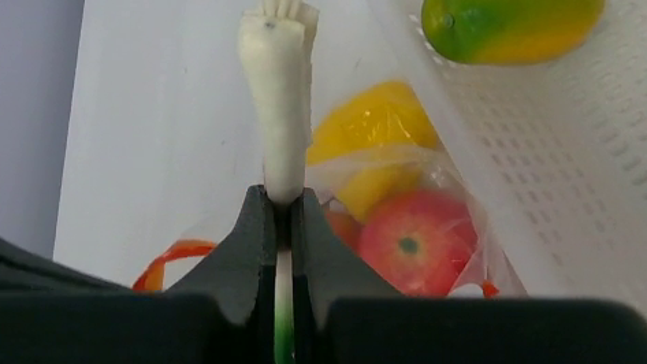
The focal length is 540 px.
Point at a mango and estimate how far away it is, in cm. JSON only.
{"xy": [515, 3], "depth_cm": 26.0}
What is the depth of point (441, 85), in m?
0.272
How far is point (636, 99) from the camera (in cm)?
29.8
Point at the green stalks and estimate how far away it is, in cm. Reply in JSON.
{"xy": [281, 106], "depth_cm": 10.9}
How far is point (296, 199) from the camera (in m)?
0.130
